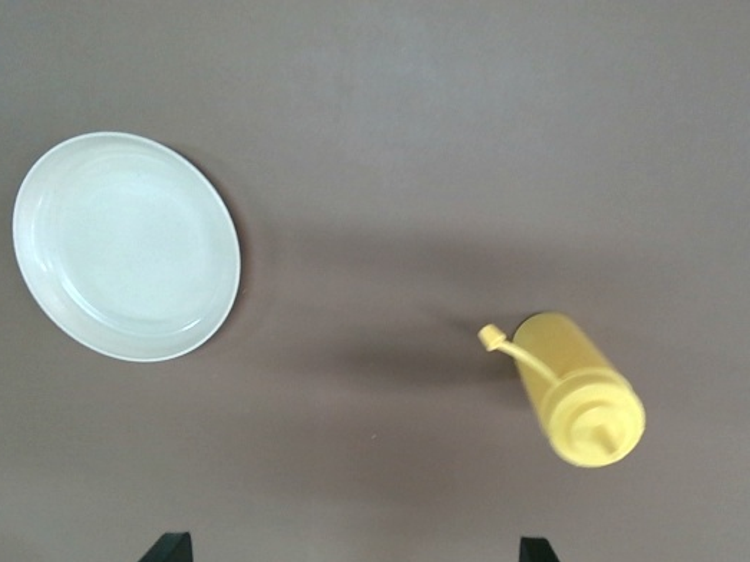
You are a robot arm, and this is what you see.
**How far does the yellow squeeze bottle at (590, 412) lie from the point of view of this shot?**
About 13.8 in.

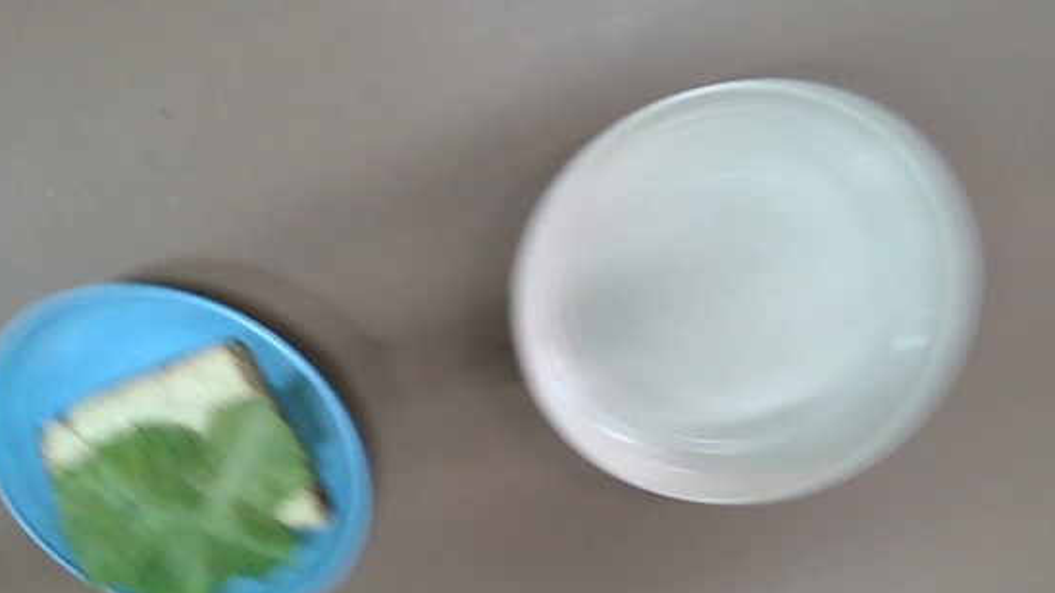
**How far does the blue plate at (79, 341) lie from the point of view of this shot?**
About 14.2 in.

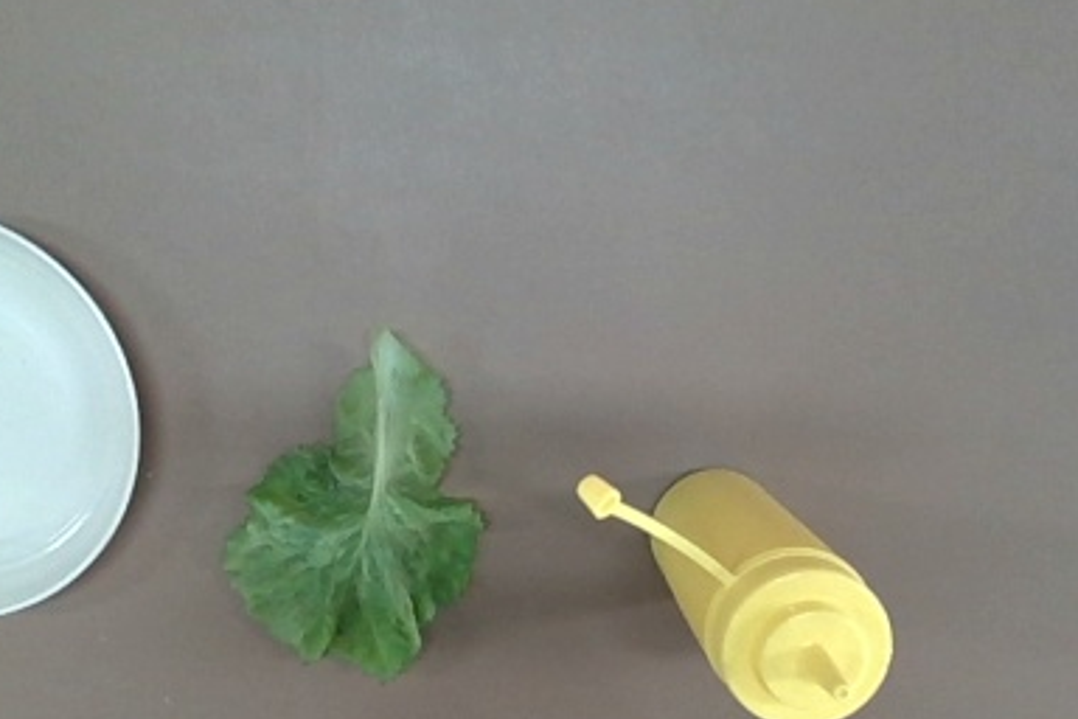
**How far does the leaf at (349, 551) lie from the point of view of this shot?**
About 20.9 in.

